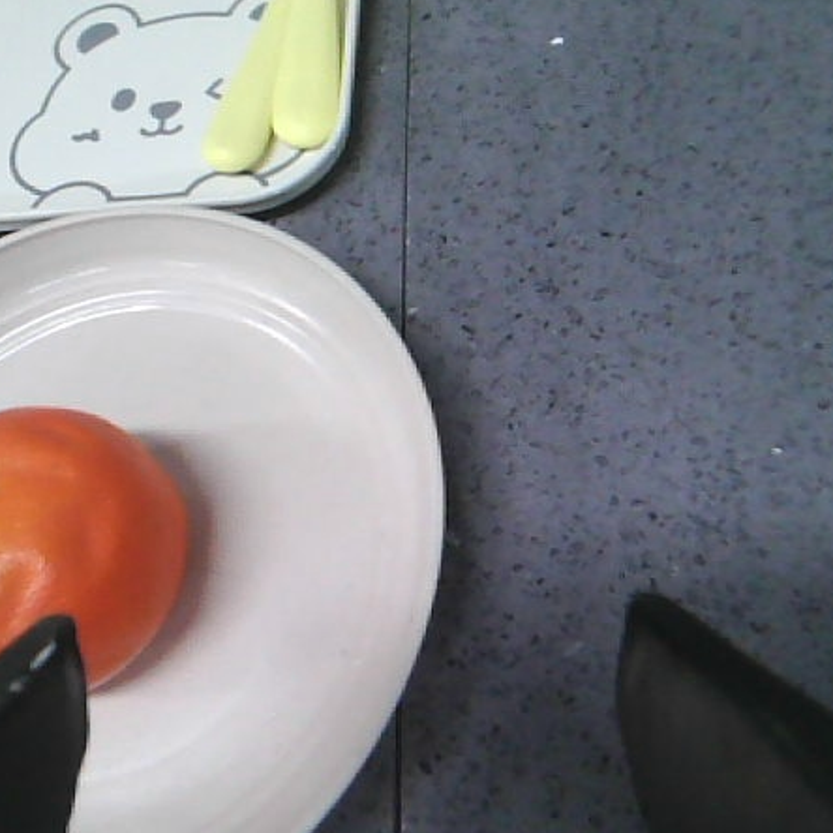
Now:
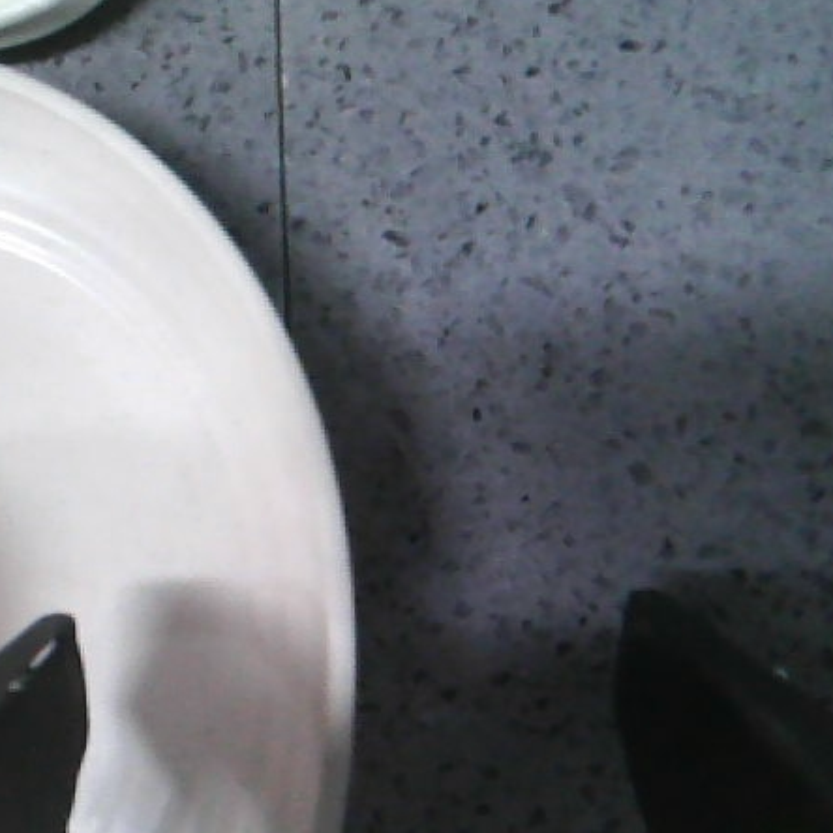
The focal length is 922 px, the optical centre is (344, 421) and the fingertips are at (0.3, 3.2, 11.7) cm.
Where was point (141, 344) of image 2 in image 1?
[321, 376]
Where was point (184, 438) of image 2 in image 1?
[344, 429]
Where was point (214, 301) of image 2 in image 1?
[375, 348]
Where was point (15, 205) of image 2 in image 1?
[253, 298]
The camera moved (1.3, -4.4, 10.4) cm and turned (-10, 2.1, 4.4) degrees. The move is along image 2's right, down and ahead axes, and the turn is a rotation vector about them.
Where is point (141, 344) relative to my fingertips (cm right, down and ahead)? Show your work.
Same point in image 1: (321, 376)
Lens distortion: small
Corrected for the turn = (321, 376) rotated by (10, -2.1, -4.4) degrees = (276, 215)
Disparity in x = 276 - 141 = 135 px
Pixels from centre = 276 - 344 = -68 px
Depth = (focal length × move right - pixels from centre × move ahead) / disparity = (922 × 1.3 - (-68) × 10.4) / 135 = (1198.6 - (-707.2)) / 135 = 1905.8 / 135 = 14.1 cm
Right of the camera = (x - centre x) × depth / focal length = (141 - 344) × 14.1 / 922 = -3.1 cm
Down from the camera = (y - centre y) × depth / focal length = (344 - 421) × 14.1 / 922 = -1.2 cm
Offset = (right, down, depth) - fingertips = (-3.1, -1.2, 14.1) - (0.3, 3.2, 11.7) = (-3.4, -4.4, 2.4) cm
Between the fingers? no
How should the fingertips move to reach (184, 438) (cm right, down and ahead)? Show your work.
Same point in image 1: (344, 429)
Lens distortion: small
Corrected for the turn = (344, 429) rotated by (10, -2.1, -4.4) degrees = (304, 268)
Disparity in y = 268 - 438 = -170 px
Pixels from centre = 268 - 421 = -153 px
Depth = (focal length × move down - pixels from centre × move ahead) / disparity = (922 × (-4.4) - (-153) × 10.4) / (-170) = (-4056.8 - (-1591.2)) / (-170) = -2465.6 / (-170) = 14.5 cm
Right of the camera = (x - centre x) × depth / focal length = (184 - 344) × 14.5 / 922 = -2.5 cm
Down from the camera = (y - centre y) × depth / focal length = (438 - 421) × 14.5 / 922 = 0.3 cm
Offset = (right, down, depth) - fingertips = (-2.5, 0.3, 14.5) - (0.3, 3.2, 11.7) = (-2.8, -2.9, 2.8) cm
Between the fingers? no
